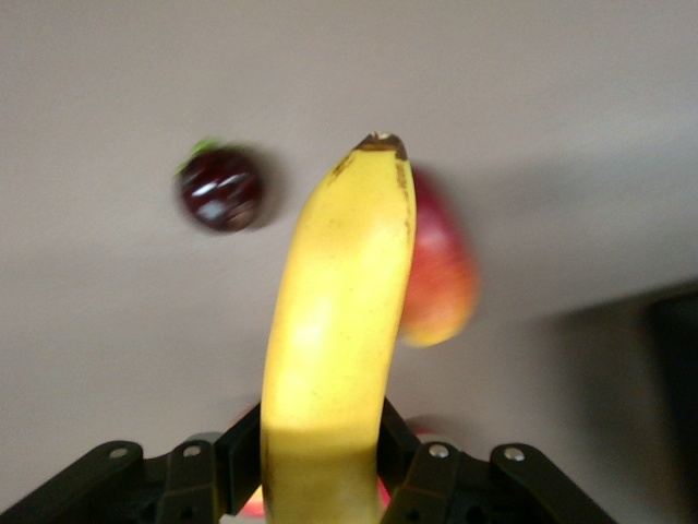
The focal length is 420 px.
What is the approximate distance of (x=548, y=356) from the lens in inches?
12.32

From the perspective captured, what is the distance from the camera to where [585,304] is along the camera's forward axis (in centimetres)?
30.4

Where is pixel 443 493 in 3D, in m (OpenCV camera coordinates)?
(0.020, 0.049, 0.090)

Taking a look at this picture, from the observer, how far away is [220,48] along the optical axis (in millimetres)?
305

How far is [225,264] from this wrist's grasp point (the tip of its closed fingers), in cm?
19.8

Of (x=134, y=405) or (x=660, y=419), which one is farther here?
(x=134, y=405)

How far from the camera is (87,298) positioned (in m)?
0.347

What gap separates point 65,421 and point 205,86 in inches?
12.20

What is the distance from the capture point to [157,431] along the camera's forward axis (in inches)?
14.10

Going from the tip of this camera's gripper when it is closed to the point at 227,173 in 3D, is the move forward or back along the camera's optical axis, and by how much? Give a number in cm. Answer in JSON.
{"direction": "forward", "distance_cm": 10.6}

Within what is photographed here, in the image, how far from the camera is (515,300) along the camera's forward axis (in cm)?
30.9

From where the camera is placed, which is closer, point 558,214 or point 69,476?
point 69,476

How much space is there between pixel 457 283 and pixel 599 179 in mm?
131

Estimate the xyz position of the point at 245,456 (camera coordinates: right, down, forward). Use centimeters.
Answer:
(-3.2, 5.7, 12.6)

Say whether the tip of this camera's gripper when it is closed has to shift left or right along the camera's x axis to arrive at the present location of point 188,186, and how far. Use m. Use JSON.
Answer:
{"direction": "left", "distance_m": 0.096}

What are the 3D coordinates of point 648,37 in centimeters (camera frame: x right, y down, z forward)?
(19.3, -15.0, 27.4)

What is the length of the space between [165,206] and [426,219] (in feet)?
0.674

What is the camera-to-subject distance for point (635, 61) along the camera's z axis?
0.909 ft

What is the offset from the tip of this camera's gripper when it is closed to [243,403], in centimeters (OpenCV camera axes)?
(-7.9, 4.9, 18.0)

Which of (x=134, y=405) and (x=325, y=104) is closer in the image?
(x=325, y=104)

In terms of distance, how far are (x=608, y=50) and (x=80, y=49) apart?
378 millimetres

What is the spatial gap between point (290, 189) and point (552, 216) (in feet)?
0.621

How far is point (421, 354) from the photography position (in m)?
0.323

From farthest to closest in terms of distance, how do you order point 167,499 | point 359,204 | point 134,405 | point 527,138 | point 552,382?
1. point 134,405
2. point 552,382
3. point 527,138
4. point 359,204
5. point 167,499

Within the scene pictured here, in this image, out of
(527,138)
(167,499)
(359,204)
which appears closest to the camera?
(167,499)

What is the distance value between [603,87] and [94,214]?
15.24 inches

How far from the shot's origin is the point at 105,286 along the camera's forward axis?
13.53 inches
